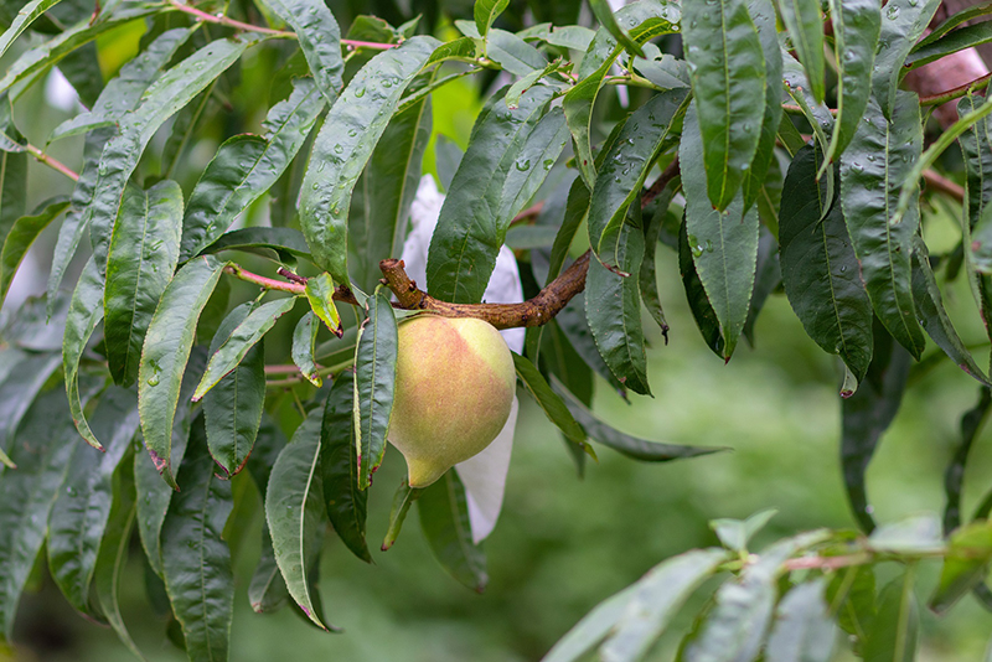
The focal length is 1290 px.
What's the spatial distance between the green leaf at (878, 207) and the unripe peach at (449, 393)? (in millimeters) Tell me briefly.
Somewhere around 185mm.
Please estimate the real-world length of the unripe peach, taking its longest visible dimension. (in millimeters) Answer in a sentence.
My estimate is 71mm.
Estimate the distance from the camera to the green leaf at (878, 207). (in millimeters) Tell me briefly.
Looks like 503mm.
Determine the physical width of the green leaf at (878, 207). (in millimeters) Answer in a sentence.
I'd say 28mm.
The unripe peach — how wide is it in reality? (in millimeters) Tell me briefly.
Approximately 48mm.
